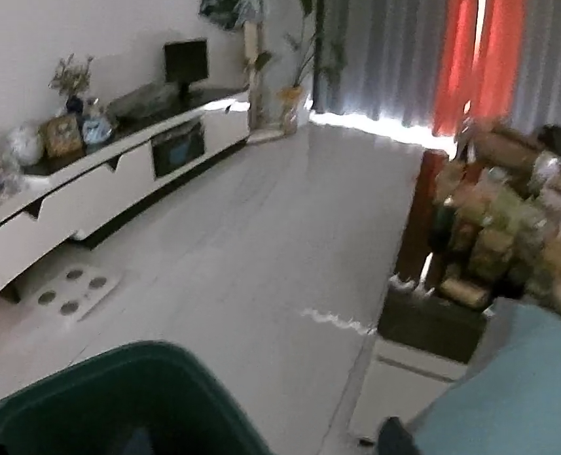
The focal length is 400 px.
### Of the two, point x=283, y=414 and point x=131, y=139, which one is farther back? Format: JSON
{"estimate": "point x=131, y=139"}

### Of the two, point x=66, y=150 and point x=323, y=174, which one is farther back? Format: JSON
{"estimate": "point x=323, y=174"}

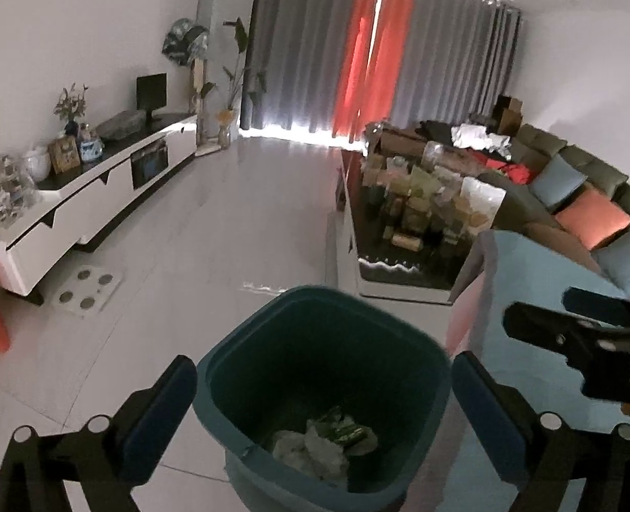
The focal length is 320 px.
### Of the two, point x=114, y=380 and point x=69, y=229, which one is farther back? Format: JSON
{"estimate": "point x=69, y=229"}

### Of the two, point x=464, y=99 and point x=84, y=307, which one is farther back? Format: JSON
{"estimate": "point x=464, y=99"}

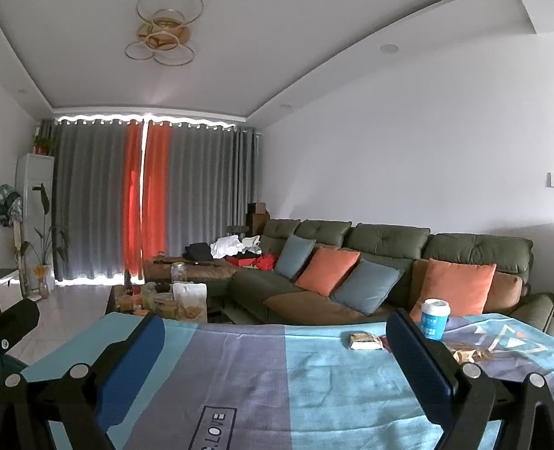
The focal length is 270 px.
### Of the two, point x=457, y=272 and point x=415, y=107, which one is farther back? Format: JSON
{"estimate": "point x=415, y=107"}

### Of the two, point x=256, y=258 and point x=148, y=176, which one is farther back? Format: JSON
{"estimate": "point x=148, y=176"}

